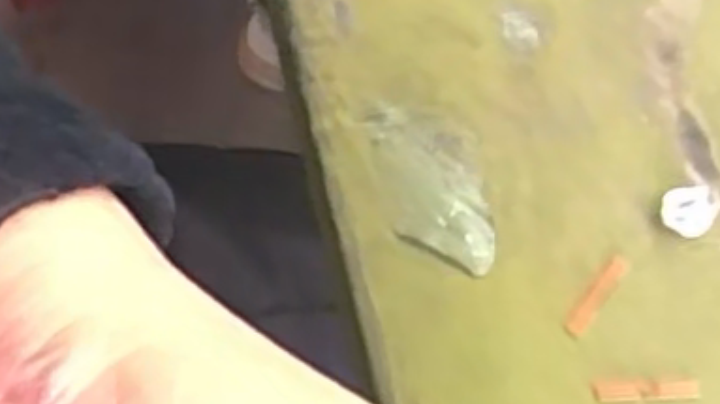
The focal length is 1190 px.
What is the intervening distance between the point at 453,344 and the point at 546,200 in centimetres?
4.1

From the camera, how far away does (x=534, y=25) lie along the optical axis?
11.76 inches

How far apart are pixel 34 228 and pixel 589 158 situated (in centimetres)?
13.9

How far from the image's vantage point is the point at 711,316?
273 millimetres

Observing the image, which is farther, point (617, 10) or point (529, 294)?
point (617, 10)

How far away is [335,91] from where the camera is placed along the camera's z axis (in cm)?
28.3

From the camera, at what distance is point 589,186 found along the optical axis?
282mm

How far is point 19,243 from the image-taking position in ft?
0.653

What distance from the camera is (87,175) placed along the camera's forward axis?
0.211 metres

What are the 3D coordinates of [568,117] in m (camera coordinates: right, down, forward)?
(0.049, -0.020, 0.289)

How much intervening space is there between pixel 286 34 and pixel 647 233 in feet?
0.318

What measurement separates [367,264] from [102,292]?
0.087 meters

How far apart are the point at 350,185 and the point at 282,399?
0.099 metres

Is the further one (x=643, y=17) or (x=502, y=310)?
(x=643, y=17)

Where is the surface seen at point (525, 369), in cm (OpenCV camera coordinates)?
(3.6, 3.7, 26.5)

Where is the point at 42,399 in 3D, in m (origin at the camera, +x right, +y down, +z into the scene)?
(-0.051, 0.032, 0.189)

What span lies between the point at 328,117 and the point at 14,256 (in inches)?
3.99

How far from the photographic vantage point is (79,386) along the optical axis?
0.185 metres

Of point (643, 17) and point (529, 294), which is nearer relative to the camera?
point (529, 294)

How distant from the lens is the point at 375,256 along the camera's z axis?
0.894 feet

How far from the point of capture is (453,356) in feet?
0.871
